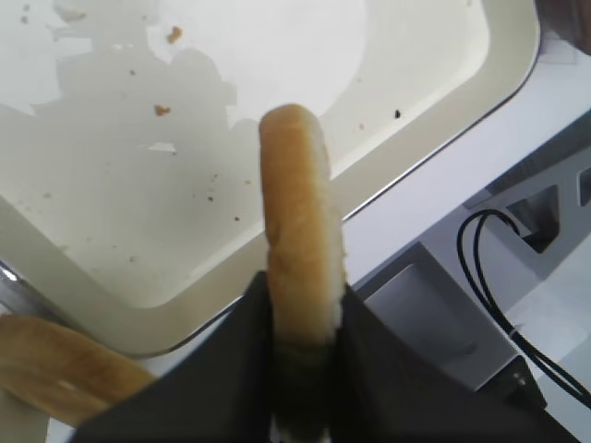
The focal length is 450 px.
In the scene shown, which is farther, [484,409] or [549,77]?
[549,77]

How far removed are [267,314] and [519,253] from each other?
1.430ft

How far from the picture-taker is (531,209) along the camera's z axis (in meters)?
0.441

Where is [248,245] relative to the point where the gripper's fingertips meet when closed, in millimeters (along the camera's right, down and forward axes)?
(-26, -4, 114)

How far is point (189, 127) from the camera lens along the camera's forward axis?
20.4 cm

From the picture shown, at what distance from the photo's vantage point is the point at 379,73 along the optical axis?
225 millimetres

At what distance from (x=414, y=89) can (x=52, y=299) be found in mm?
195

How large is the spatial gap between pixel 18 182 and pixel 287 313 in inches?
6.06

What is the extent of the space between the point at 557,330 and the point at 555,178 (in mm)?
176

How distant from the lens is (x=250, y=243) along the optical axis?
0.235 m

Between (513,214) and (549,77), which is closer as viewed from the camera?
(549,77)

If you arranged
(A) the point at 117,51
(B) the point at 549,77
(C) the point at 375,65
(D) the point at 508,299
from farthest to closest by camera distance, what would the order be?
(D) the point at 508,299 > (B) the point at 549,77 > (C) the point at 375,65 > (A) the point at 117,51

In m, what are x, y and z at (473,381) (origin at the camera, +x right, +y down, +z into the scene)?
(0.128, 0.132, 0.330)

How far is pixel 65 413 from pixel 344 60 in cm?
18.8

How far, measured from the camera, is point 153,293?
0.749ft

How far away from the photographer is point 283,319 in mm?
89

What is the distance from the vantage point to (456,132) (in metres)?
0.226

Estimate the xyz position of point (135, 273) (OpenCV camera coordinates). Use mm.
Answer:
(-78, 36, 221)

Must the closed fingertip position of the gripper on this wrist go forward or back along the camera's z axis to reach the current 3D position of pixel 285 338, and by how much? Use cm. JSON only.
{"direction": "back", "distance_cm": 3.1}

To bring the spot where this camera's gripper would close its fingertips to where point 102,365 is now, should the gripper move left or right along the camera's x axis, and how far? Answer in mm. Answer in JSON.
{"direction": "left", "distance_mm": 71}

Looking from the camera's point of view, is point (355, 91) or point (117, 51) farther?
point (355, 91)

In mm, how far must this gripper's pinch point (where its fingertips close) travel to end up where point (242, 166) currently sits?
111

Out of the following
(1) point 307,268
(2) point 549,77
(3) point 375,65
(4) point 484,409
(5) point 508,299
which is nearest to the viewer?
(4) point 484,409

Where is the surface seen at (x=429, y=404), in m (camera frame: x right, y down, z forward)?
(0.018, 0.027, 0.060)

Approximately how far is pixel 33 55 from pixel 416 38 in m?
0.169

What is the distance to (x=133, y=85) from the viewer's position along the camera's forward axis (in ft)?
0.621

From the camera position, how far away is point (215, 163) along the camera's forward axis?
214 mm
